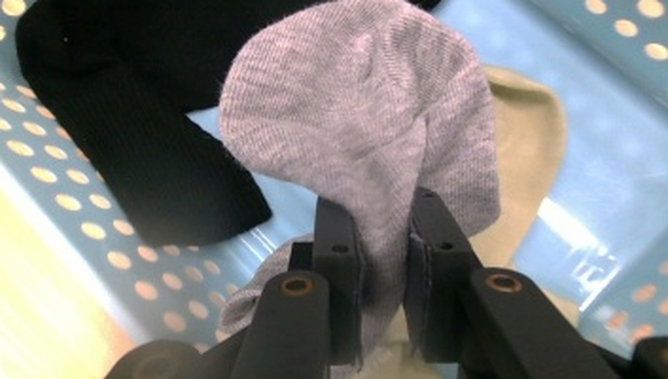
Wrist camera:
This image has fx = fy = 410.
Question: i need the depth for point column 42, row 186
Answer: 14.9 cm

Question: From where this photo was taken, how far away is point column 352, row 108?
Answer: 10.8 cm

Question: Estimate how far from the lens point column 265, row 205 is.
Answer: 20.7 cm

